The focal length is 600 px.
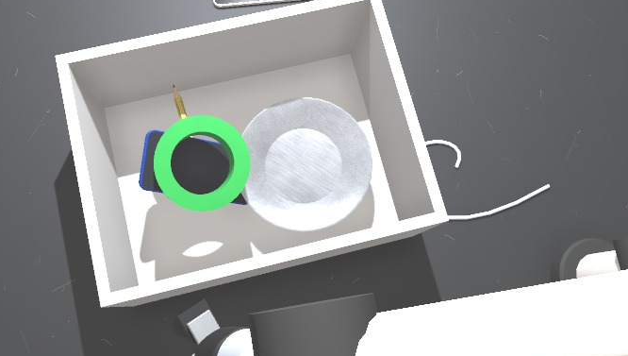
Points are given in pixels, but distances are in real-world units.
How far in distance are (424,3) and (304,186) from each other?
35.9cm

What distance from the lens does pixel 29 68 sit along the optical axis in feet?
2.818

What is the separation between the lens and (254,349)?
352mm

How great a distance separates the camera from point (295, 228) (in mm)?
786

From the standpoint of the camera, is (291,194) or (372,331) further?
(291,194)

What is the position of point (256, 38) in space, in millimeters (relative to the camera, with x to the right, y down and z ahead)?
(-75, -180, 763)

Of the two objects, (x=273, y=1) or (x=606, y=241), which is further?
(x=273, y=1)

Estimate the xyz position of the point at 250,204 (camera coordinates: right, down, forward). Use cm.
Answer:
(-8.5, 3.5, 79.1)

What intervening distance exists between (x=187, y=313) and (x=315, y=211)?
1.019ft

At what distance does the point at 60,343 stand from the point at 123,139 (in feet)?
0.956

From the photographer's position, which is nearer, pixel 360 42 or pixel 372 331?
pixel 372 331

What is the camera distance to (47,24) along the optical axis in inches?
34.45

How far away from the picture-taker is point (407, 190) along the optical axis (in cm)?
77.8

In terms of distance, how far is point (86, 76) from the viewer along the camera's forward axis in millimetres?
739

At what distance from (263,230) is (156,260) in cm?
15.4

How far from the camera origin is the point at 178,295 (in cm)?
81.3

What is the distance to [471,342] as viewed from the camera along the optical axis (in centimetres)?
31.2
